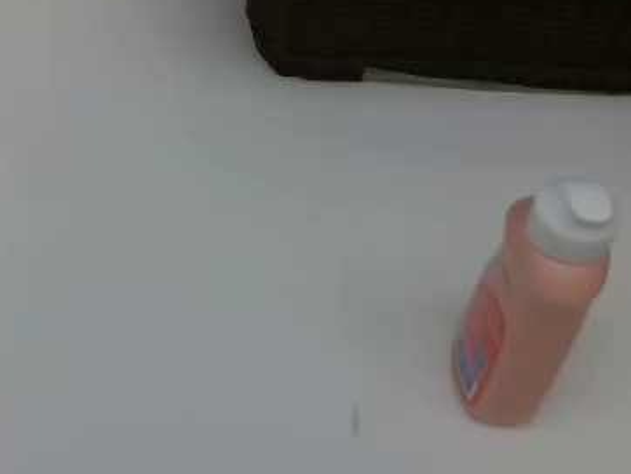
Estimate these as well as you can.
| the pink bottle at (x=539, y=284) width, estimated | 3.8 cm |
